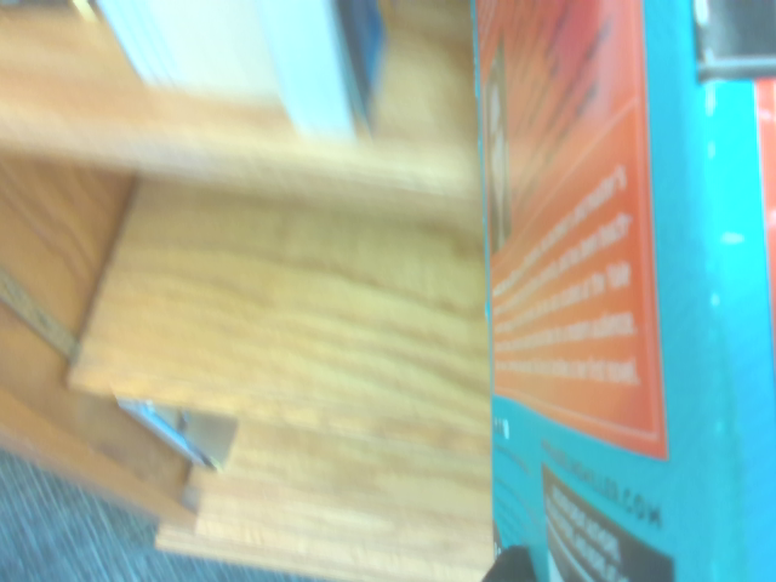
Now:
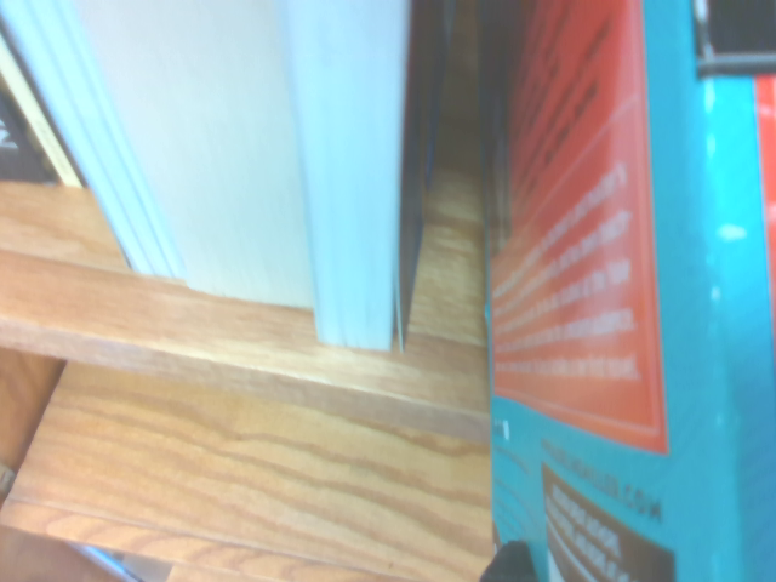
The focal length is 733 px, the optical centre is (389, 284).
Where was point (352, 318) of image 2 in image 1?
[315, 103]
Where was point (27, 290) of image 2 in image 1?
[56, 102]
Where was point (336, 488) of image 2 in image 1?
[365, 349]
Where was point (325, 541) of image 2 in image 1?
[357, 394]
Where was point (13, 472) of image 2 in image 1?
[76, 340]
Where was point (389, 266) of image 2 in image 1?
[333, 41]
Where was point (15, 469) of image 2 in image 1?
[77, 338]
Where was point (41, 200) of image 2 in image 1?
[62, 33]
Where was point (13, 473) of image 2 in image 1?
[76, 341]
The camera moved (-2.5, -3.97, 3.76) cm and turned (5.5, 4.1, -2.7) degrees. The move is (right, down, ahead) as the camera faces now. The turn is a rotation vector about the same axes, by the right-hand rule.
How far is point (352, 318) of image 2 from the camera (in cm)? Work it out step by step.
Match in image 1: (315, 103)
Lens distortion: small
Without the rotation = (315, 103) rotated by (-5.5, -4.1, 2.7) degrees = (270, 170)
Parallax in y = 170 − 318 = -148 px
Pixels from centre = 170 − 284 = -114 px
Depth = (focal length × move down − pixels from centre × move ahead) ÷ parallax = (733 × (-3.97) − (-114) × 3.76) ÷ (-148) = (-2910.01 − (-428.64)) ÷ (-148) = -2481.37 ÷ (-148) = 16.8 cm
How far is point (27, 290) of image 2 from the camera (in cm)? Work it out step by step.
Match in image 1: (56, 102)
Lens distortion: small
Without the rotation = (56, 102) rotated by (-5.5, -4.1, 2.7) degrees = (6, 153)
Parallax in y = 153 − 290 = -137 px
Pixels from centre = 153 − 284 = -131 px
Depth = (focal length × move down − pixels from centre × move ahead) ÷ parallax = (733 × (-3.97) − (-131) × 3.76) ÷ (-137) = (-2910.01 − (-492.56)) ÷ (-137) = -2417.45 ÷ (-137) = 17.6 cm
